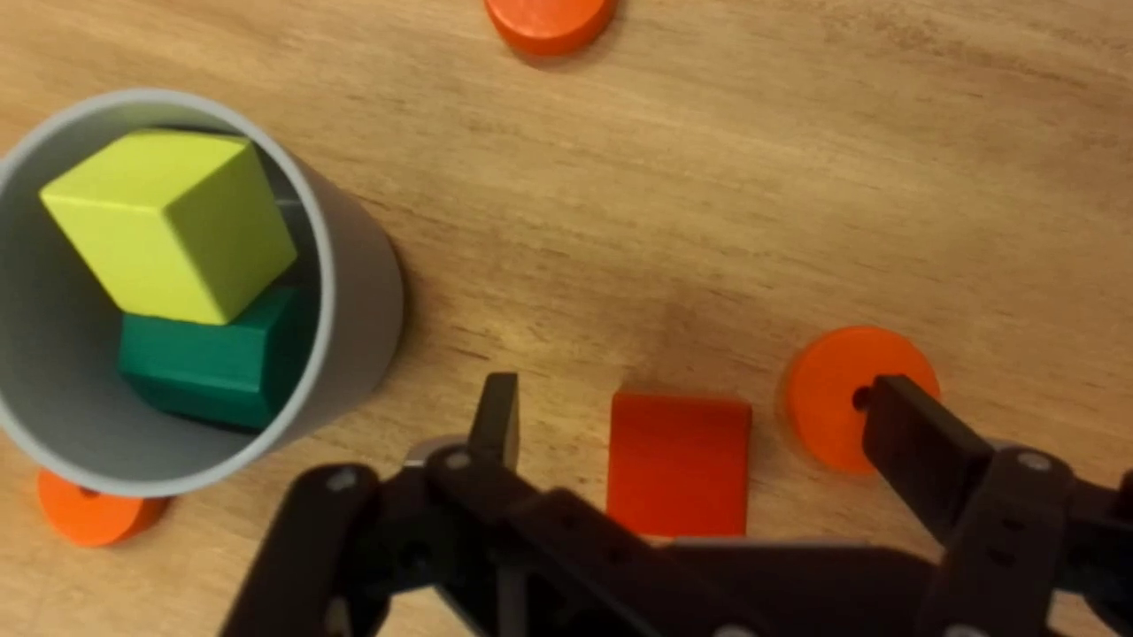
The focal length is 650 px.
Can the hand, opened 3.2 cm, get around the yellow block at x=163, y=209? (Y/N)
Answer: N
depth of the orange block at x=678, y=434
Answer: About 15.1 cm
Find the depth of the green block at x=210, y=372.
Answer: About 15.5 cm
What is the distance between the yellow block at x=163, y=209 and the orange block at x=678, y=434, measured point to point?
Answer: About 11.9 cm
